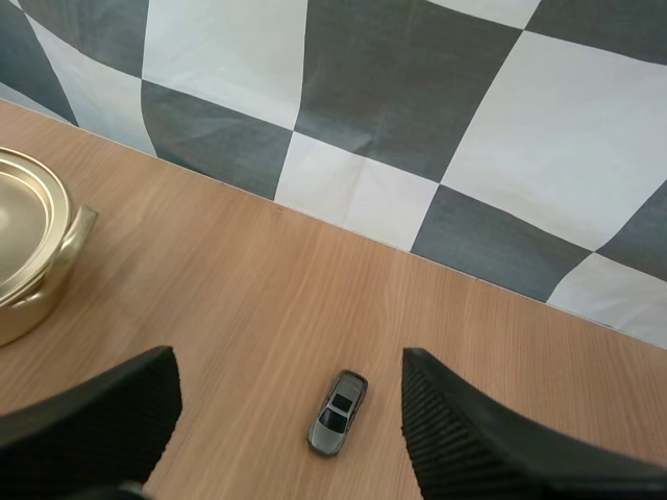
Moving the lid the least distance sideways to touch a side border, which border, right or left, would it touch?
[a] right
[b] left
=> b
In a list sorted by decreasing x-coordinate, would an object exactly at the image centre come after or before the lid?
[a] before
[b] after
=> a
